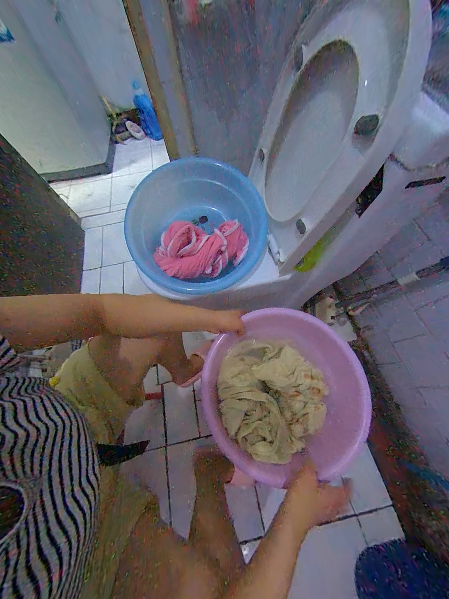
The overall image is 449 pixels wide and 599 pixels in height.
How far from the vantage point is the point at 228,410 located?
1.333 feet

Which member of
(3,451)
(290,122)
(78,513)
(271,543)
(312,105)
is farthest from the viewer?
(290,122)

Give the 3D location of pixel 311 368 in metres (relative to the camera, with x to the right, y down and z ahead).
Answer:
(0.199, 0.159, 0.438)

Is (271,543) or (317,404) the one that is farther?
(317,404)

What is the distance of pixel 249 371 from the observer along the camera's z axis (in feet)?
1.483

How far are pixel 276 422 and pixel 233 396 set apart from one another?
0.103 meters

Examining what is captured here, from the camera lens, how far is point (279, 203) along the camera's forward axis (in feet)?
1.944

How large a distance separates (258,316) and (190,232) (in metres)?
0.283

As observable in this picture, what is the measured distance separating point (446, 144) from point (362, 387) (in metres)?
0.437

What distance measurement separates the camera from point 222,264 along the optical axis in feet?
1.803

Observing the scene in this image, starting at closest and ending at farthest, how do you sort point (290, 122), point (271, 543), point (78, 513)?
point (78, 513) < point (271, 543) < point (290, 122)

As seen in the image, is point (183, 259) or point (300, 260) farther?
point (183, 259)

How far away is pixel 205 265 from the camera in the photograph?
53.6 centimetres

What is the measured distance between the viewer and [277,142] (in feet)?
1.485

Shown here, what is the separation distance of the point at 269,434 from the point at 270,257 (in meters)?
0.419

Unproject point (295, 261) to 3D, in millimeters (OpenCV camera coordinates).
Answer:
(175, -93, 475)

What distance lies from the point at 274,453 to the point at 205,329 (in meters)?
0.283

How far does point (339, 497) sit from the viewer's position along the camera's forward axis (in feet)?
1.016

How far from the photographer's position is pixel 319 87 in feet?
1.119

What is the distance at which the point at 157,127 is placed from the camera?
1.052 feet

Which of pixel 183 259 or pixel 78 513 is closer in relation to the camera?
pixel 78 513

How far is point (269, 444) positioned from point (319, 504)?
0.106 m

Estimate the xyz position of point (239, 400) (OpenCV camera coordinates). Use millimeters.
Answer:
(32, 215, 405)
